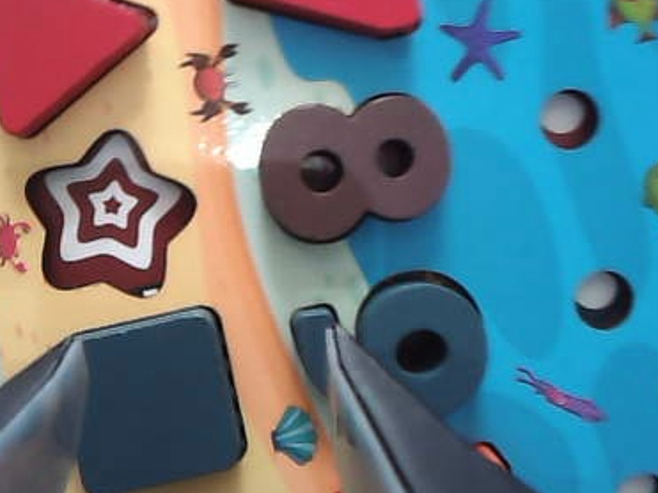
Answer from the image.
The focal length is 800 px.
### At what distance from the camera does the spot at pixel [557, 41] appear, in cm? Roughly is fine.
It's about 16 cm away.

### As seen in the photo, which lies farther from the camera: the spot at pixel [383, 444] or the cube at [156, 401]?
The cube at [156, 401] is further away.

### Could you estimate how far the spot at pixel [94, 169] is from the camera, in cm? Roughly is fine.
Depth: 16 cm.

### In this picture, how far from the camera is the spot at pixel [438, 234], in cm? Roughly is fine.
Depth: 16 cm.

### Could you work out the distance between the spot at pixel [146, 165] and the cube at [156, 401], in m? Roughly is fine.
Estimated: 0.05 m.

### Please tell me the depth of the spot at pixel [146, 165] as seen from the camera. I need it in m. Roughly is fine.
The depth is 0.16 m.

